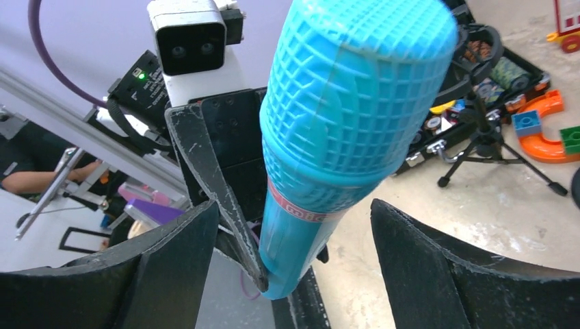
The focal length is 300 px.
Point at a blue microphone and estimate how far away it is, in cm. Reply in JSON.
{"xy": [363, 55], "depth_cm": 6.5}
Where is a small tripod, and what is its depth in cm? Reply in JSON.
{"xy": [488, 142], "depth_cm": 42.1}
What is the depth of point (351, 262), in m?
0.55
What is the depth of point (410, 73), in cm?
6.7
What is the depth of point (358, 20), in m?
0.06
